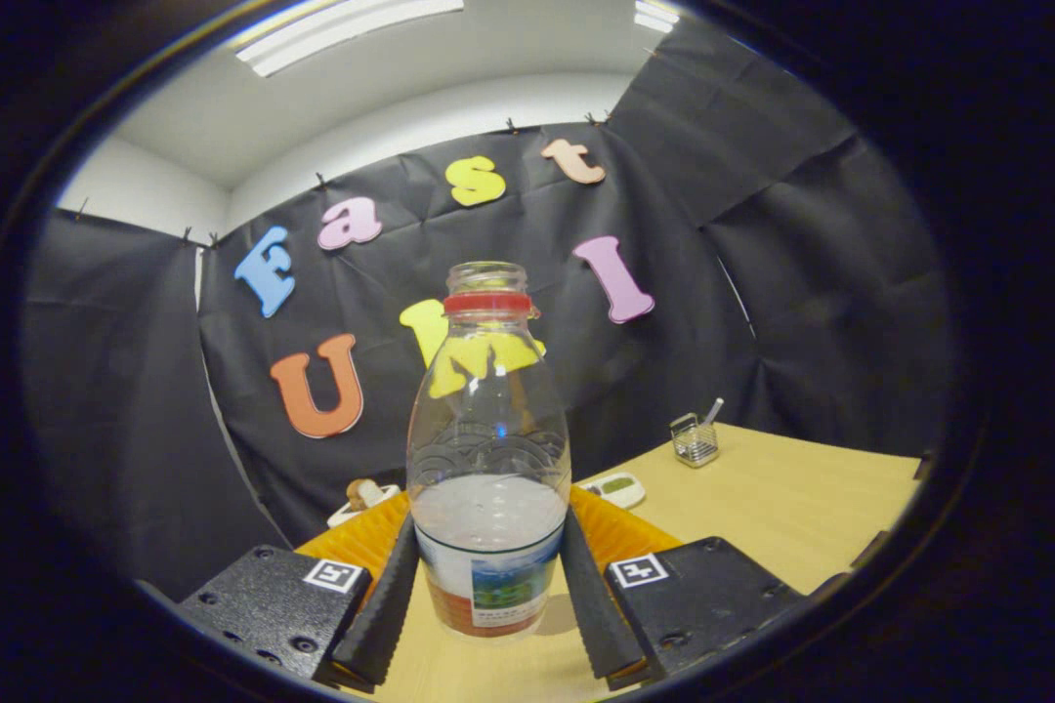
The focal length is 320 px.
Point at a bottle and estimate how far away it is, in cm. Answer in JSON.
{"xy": [487, 433], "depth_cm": 9.5}
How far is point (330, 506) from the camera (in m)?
0.794
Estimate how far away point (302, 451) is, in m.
0.819
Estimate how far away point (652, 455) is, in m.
0.683
